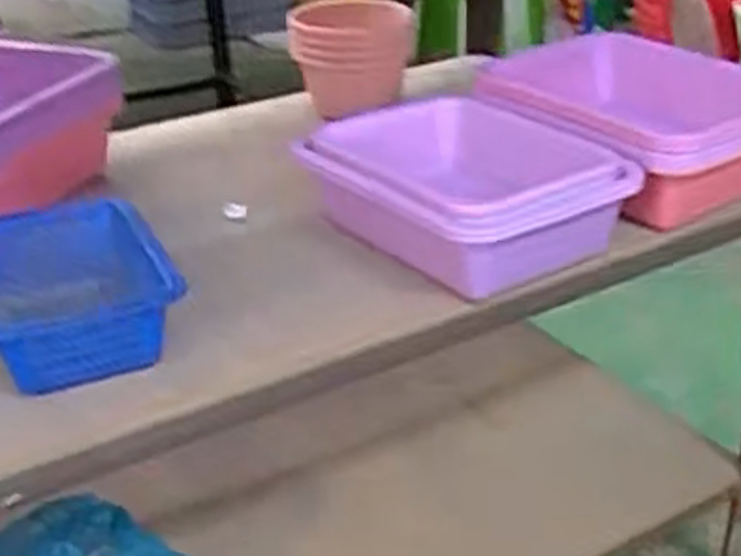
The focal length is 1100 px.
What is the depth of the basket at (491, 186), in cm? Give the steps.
Edge pixels: (305, 137), (608, 246)
True span ≈ 30.8 cm
Span in pixels = √((608 − 305)² + (246 − 137)²) = 322 px
Depth = focal length × true span / span in pixels = 1100 × 30.8 / 322 = 105.2 cm
